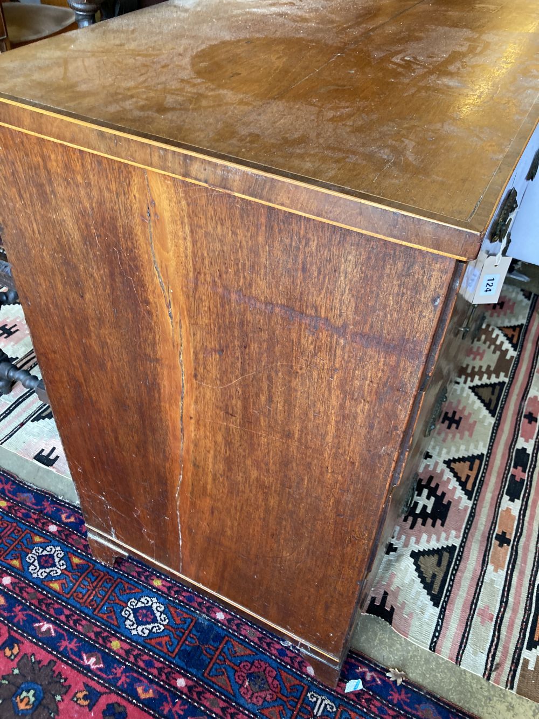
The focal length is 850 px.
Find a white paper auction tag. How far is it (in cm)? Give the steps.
Position in the image: (491, 280)
Endpoints: (480, 304), (501, 257)
Size in the image = √((501 - 480)² + (304 - 257)²) = 51 px
Physical size ≈ 5.2 cm
Depth = focal length × physical size / size in the image = 850 × 5.2 / 51 = 86.7 cm
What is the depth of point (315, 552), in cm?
90.2
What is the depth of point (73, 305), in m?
0.87
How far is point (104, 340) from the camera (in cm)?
87.7
